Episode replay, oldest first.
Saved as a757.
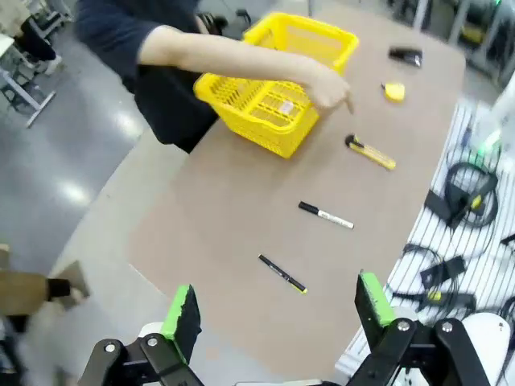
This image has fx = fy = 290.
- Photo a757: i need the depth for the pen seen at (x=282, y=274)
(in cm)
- 63.4cm
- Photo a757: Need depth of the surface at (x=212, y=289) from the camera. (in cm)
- 65.0cm
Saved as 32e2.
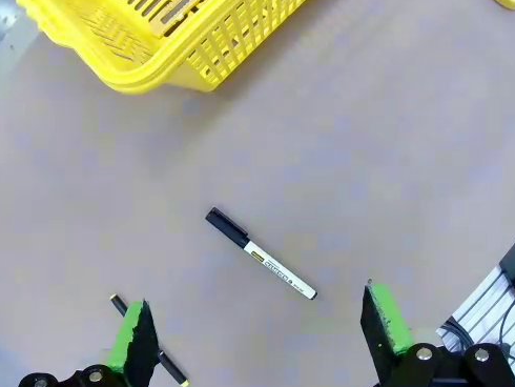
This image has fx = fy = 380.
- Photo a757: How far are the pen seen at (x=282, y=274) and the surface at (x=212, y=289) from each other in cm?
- 16.8cm
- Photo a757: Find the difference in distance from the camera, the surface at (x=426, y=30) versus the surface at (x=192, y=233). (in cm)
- 123.3cm
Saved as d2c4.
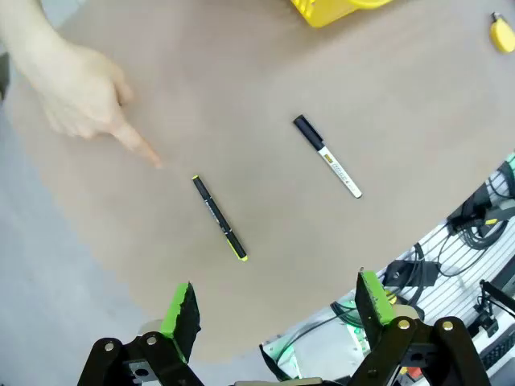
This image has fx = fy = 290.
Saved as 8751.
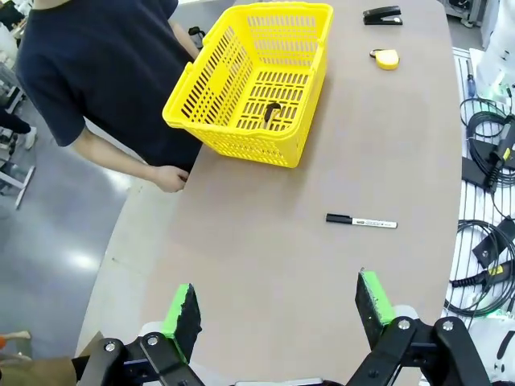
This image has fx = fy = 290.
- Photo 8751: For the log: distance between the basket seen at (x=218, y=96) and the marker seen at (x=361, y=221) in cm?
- 41.0cm
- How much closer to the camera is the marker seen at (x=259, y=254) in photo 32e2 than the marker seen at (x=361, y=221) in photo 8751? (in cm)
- 14.9cm
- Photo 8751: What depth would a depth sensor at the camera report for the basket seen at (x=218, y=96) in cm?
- 62.2cm
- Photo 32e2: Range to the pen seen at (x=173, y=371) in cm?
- 39.9cm
